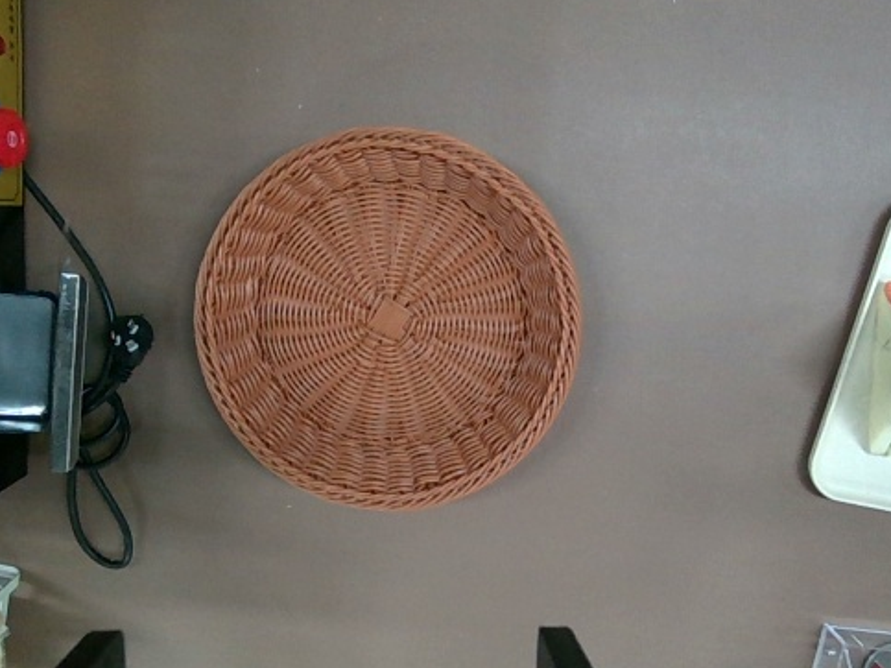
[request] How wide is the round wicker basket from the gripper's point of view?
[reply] About 11.4 inches.
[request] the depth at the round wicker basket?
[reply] About 22.5 inches.
